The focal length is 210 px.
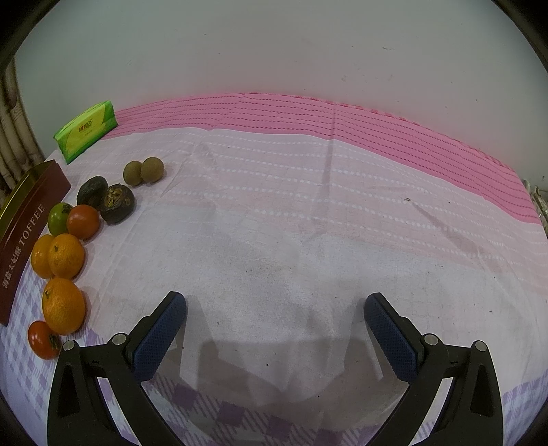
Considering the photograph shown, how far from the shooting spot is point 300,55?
0.247 meters

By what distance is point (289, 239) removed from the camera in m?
0.137

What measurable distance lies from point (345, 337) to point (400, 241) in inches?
3.22

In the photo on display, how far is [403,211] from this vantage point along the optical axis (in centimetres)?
15.1

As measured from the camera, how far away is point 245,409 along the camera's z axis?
77mm

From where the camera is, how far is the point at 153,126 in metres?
0.263

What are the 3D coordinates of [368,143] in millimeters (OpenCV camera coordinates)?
(111, -105, 217)

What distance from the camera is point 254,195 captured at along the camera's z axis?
0.534ft

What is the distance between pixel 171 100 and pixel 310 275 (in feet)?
1.440

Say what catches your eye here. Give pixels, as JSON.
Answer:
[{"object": "red fruit", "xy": [83, 221]}]

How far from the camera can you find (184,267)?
0.125m

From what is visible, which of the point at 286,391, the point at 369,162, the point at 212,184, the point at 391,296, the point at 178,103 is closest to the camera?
the point at 286,391

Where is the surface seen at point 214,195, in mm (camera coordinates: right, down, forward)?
(-49, -30, 163)

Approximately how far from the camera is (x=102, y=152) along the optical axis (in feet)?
0.768

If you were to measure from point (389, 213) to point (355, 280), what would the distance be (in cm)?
6.8

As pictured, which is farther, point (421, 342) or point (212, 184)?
point (212, 184)

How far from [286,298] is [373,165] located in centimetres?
15.8

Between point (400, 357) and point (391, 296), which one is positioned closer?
point (400, 357)
